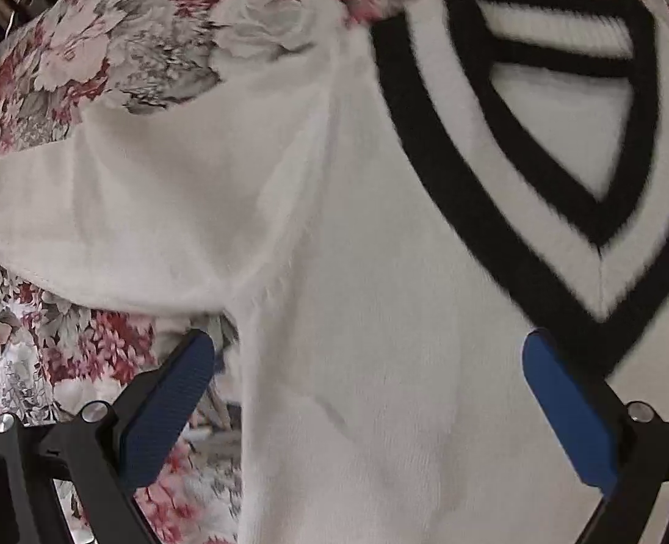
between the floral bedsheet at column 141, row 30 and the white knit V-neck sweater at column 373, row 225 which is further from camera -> The floral bedsheet.
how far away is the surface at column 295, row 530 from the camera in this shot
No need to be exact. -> 160 mm.
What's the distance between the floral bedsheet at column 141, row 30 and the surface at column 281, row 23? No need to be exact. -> 123 mm.
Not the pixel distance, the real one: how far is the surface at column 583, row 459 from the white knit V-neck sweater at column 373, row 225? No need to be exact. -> 139 mm.
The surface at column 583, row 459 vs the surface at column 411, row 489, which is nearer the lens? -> The surface at column 583, row 459.
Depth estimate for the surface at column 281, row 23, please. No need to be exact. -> 209 mm.
